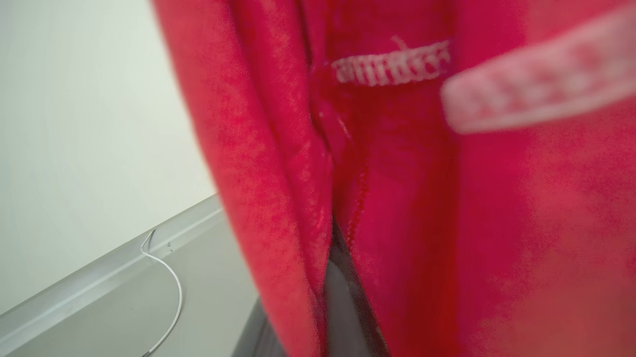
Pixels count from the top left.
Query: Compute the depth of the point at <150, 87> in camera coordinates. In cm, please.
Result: The distance between the lens and the point at <150, 87> is 49.5 cm.
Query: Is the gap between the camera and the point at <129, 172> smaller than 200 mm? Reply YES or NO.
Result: NO.
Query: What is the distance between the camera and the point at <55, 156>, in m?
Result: The range from the camera to the point at <55, 156> is 0.430 m.
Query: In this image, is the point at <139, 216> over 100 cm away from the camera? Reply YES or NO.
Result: NO.
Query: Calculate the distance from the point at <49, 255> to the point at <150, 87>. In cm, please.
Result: The estimated distance from the point at <150, 87> to the point at <49, 255> is 39.2 cm.
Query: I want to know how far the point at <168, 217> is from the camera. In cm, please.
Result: The estimated depth of the point at <168, 217> from the camera is 61.6 cm.
